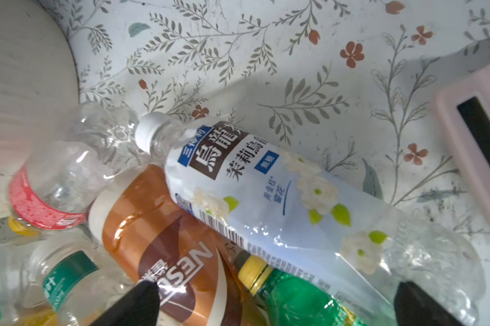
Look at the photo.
**If the brown-labelled bottle @ (x=181, y=263) started tipping sideways toward the green bottle @ (x=319, y=324), which side of the brown-labelled bottle @ (x=181, y=263), right or left as the camera sees it, would need a brace?**
Right

**If an object sitting exactly at the photo's centre swapped places with the green bottle @ (x=319, y=324), which way would that object move, left or right?**
Right

**If the picture were rotated 90 degrees to the right, would the pale-labelled tea bottle @ (x=273, y=198) sit above or below the brown-labelled bottle @ (x=181, y=263)?**
Below

**If the robot collected items in top-down order as shown in the photo, which of the green bottle @ (x=319, y=324) or the pale-labelled tea bottle @ (x=273, y=198) would be collected later?**
The green bottle

